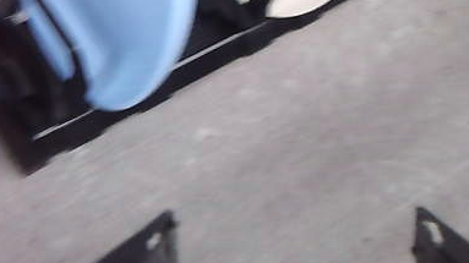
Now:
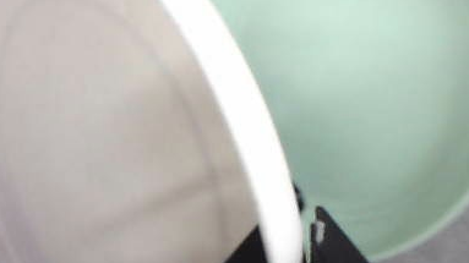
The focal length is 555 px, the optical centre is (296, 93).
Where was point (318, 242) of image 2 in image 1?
on the gripper
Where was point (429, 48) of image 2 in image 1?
out of view
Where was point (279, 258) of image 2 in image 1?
moved
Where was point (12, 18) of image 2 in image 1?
out of view
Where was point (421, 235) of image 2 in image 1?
out of view
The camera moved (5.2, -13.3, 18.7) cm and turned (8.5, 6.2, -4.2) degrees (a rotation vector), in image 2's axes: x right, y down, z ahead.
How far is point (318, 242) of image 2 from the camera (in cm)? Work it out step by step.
Same point in image 1: it moves with the camera, so can't triangulate
Depth ≈ 10.5 cm
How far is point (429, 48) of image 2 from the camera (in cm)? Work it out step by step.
Same point in image 1: out of view, so can't triangulate
Depth ≈ 28.3 cm
